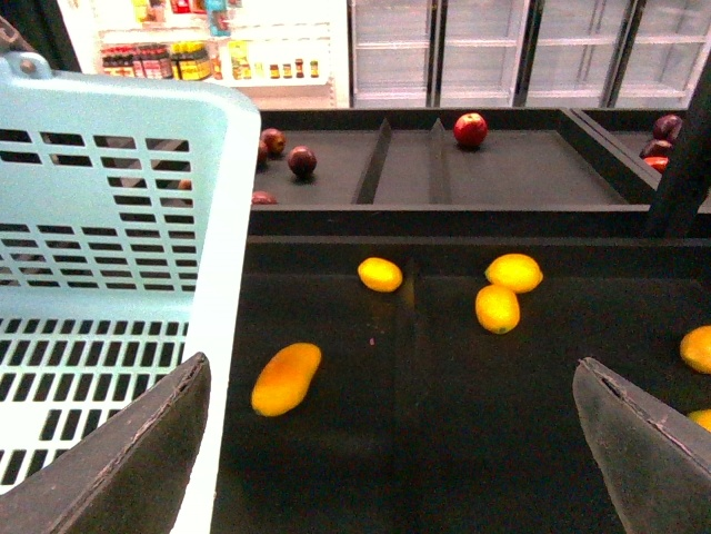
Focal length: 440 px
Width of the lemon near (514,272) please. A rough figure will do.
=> 3 in
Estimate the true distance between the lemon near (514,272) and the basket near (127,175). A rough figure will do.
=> 24 in
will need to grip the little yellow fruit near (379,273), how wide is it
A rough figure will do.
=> 3 in
